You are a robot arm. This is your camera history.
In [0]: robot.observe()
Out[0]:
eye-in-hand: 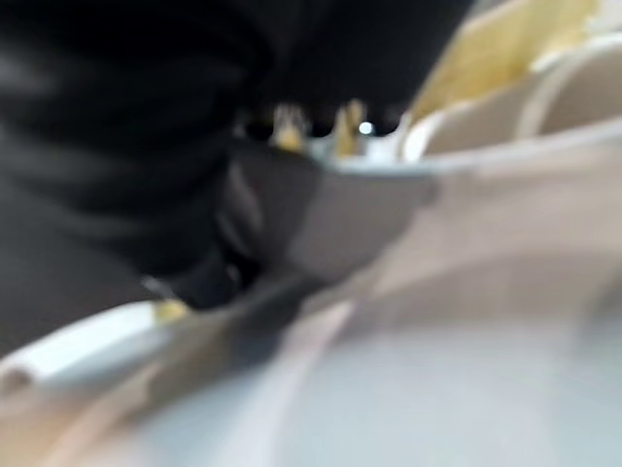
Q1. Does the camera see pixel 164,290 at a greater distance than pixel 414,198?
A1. No

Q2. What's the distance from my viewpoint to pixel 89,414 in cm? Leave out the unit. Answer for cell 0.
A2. 11.6

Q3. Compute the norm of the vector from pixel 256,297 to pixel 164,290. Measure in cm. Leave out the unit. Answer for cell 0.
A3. 4.2

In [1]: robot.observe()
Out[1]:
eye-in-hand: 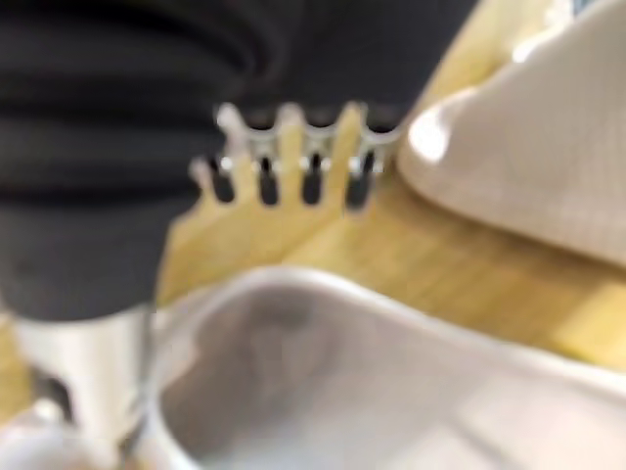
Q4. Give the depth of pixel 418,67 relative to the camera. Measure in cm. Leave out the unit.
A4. 7.5

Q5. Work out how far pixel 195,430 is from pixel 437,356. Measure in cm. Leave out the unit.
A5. 11.8

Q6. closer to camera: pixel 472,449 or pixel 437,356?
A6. pixel 472,449

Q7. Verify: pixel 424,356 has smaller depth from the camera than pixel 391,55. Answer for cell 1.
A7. No

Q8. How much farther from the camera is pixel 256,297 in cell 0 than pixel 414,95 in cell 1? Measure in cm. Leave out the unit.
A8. 3.7

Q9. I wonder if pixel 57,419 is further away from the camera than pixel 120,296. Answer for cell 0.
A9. Yes

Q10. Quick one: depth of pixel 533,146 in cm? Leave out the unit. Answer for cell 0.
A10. 10.3

